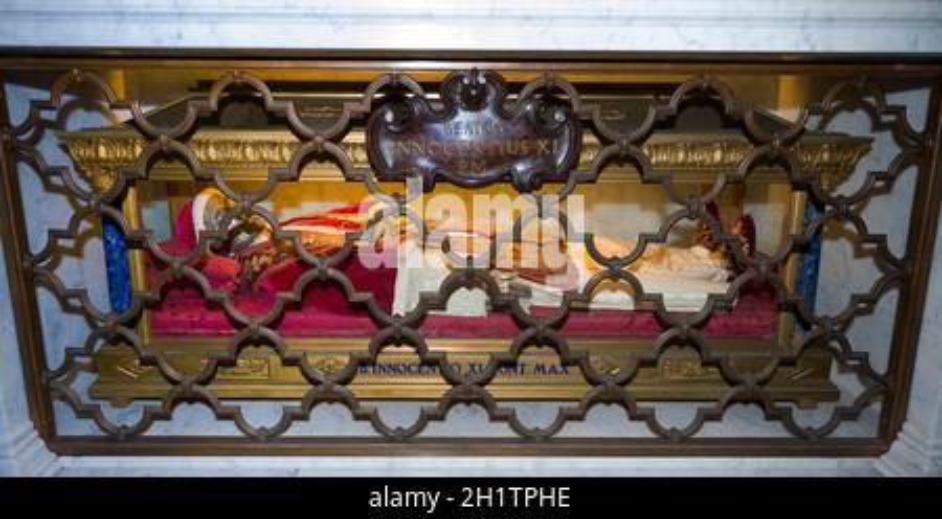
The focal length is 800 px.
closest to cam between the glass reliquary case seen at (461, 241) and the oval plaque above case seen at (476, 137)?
oval plaque above case
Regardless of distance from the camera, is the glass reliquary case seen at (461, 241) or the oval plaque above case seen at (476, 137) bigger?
glass reliquary case
